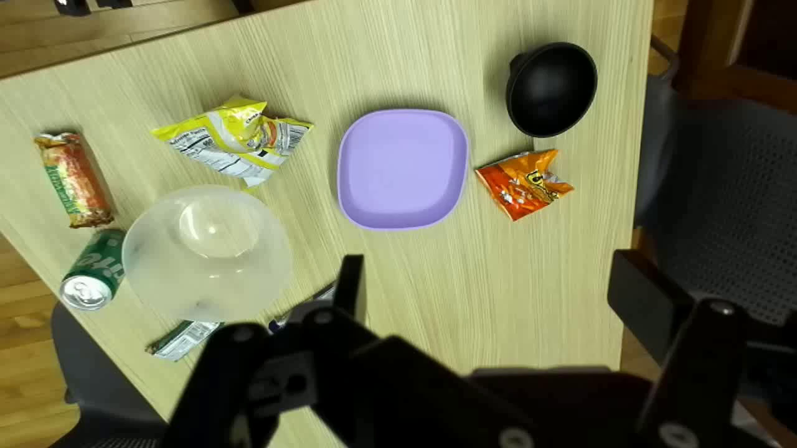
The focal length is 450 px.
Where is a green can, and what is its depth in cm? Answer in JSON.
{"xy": [95, 270], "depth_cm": 53.9}
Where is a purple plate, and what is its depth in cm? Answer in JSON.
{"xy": [404, 169], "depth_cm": 66.3}
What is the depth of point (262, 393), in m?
0.101
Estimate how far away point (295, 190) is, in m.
0.644
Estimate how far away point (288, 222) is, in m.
0.669
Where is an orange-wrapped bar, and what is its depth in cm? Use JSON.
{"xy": [75, 181], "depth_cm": 54.6}
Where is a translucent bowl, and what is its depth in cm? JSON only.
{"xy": [208, 255], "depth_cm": 66.9}
